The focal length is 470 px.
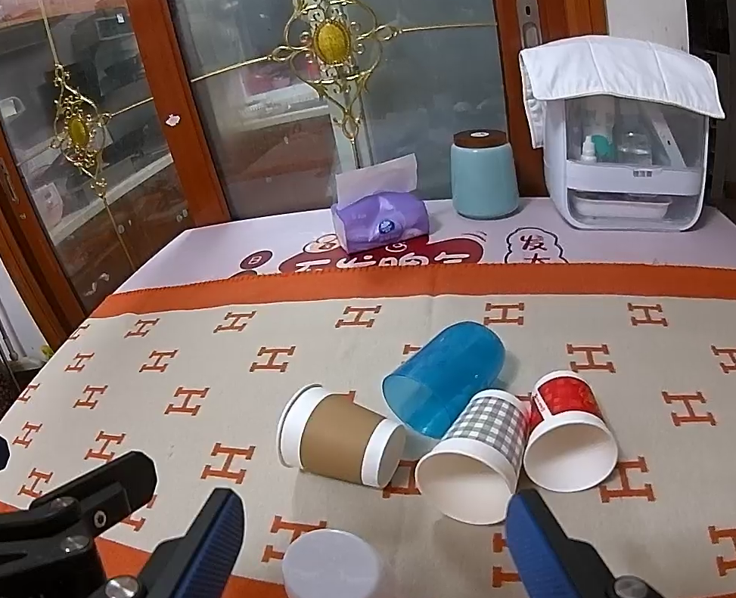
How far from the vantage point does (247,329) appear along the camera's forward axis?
57.3 cm

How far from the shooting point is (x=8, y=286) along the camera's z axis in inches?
46.76

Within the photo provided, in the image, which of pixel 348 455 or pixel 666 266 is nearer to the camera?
pixel 348 455

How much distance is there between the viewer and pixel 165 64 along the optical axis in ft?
2.576

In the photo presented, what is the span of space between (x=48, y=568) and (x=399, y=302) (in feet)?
1.661

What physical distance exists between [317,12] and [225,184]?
1.359 ft

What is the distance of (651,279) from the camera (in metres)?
0.519

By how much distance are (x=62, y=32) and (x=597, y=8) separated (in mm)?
1381

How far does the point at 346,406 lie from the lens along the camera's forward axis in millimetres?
347

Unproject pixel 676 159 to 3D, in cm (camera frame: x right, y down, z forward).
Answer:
(45.0, -22.7, 55.6)

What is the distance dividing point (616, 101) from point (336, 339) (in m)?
0.518

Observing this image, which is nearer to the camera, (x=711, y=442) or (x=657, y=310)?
(x=711, y=442)

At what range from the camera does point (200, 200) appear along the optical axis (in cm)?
95.5

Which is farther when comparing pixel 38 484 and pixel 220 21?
pixel 220 21

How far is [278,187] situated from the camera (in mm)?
939

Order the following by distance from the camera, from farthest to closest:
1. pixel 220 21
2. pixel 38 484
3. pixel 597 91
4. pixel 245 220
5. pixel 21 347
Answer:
1. pixel 21 347
2. pixel 245 220
3. pixel 220 21
4. pixel 597 91
5. pixel 38 484

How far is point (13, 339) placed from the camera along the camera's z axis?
4.232ft

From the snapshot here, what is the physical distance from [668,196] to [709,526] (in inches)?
20.45

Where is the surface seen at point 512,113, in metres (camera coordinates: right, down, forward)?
(0.251, -0.338, 0.751)

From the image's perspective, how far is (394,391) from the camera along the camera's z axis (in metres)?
0.378

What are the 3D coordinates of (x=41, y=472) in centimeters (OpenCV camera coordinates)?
(-38.5, 18.4, 41.3)

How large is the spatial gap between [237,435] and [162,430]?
0.313ft

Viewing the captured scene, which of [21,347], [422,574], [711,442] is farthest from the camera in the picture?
[21,347]
